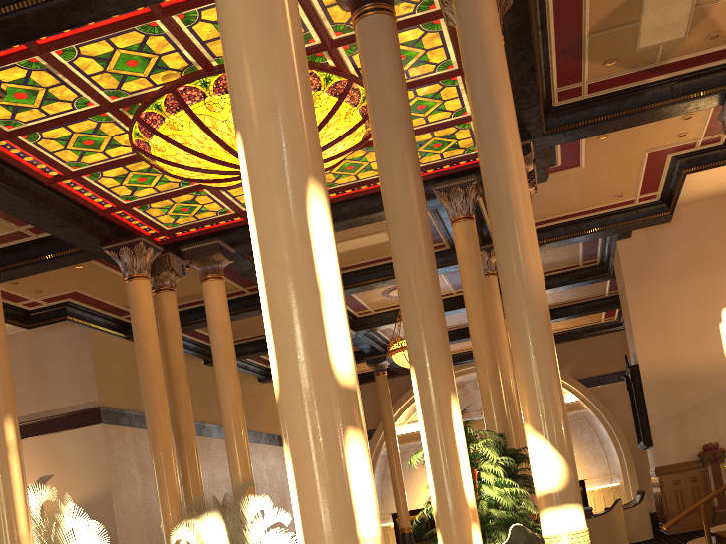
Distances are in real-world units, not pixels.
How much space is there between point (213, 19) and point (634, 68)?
527 cm

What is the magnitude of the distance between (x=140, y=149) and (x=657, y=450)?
36.2 feet

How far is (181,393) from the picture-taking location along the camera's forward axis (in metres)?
13.4

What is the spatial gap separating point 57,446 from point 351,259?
21.9 feet

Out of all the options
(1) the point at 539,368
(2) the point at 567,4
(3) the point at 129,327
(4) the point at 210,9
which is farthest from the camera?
(3) the point at 129,327

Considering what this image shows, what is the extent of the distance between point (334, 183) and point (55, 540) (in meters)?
6.88

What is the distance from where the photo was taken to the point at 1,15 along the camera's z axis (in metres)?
8.00

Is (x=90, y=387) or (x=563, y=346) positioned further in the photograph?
(x=563, y=346)

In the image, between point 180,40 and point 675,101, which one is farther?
point 675,101

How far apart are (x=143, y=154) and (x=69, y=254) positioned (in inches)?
128

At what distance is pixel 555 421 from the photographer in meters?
6.53

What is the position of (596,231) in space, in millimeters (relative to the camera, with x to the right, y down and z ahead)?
(4391, -743, 16682)

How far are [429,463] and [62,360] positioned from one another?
12.3 meters

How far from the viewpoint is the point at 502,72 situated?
24.1 ft

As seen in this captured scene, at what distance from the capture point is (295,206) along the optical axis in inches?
145

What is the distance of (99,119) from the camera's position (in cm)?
1040

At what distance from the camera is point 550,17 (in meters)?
9.83

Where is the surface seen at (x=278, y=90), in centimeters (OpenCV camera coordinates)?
(-35, -72, 383)

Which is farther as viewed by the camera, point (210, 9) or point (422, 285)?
point (210, 9)

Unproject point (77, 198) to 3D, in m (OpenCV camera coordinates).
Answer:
(-3.78, -0.90, 12.20)

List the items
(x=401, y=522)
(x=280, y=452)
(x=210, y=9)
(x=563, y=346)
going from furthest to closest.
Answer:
(x=563, y=346) → (x=280, y=452) → (x=401, y=522) → (x=210, y=9)

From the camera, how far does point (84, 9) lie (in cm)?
804

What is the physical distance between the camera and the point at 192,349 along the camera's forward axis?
823 inches
